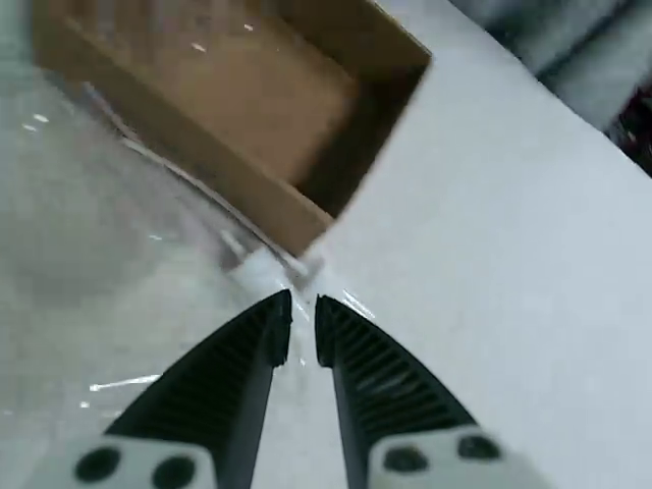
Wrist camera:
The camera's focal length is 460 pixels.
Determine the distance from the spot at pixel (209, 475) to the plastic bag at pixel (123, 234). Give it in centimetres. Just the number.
17.6
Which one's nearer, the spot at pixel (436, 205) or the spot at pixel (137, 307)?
spot at pixel (137, 307)
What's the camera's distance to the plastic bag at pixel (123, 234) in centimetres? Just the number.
22.2
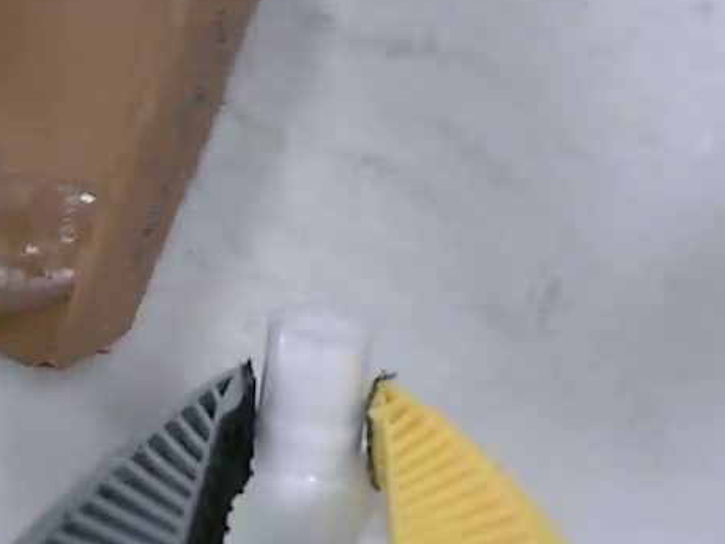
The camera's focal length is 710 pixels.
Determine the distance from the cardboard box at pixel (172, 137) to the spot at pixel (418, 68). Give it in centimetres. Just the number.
8.1
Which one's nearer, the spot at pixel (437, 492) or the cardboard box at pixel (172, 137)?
spot at pixel (437, 492)
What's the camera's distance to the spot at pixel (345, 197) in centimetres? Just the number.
23.9
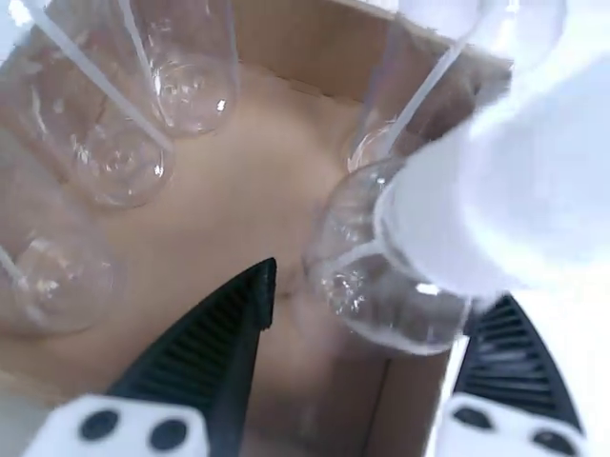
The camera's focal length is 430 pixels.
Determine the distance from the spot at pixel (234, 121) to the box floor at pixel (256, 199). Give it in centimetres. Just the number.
4.1
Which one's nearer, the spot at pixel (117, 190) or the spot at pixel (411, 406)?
spot at pixel (411, 406)
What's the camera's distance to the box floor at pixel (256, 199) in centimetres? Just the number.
19.4
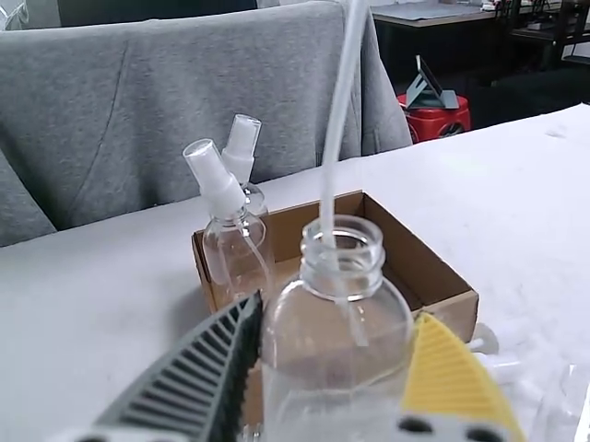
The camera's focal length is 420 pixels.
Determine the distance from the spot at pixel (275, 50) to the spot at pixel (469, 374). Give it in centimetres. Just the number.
41.4
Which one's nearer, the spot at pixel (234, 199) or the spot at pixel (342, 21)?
spot at pixel (234, 199)
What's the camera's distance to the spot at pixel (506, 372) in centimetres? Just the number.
25.0
